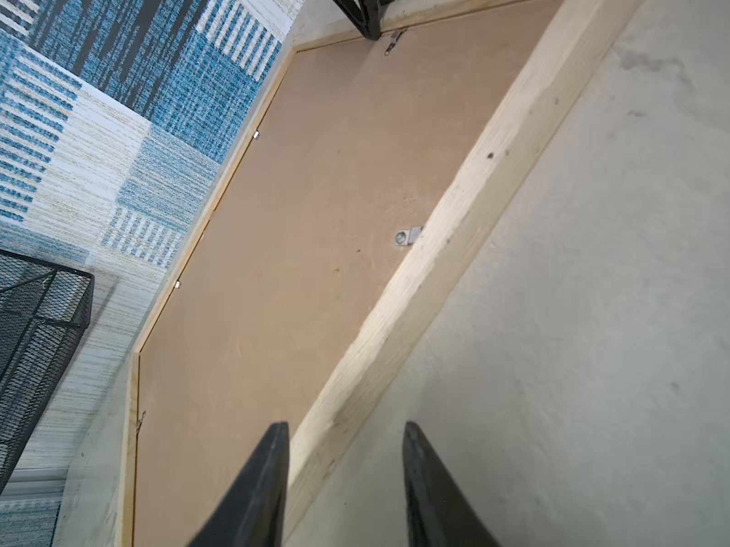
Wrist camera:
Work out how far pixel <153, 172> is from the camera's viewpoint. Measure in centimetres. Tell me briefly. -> From where the picture was taken, pixel <153, 172> is about 45.4 cm away.
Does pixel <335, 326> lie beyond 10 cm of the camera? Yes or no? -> Yes
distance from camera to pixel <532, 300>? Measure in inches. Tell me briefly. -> Measured from the camera, pixel <532, 300> is 4.5 in away.
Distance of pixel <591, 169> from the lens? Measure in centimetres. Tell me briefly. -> The estimated depth of pixel <591, 169> from the camera is 11.5 cm.
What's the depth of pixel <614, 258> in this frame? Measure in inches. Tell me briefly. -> The depth of pixel <614, 258> is 4.0 in.
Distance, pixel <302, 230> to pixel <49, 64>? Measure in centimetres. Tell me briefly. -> Measured in 3D, the distance from pixel <302, 230> to pixel <49, 64> is 43.9 cm.
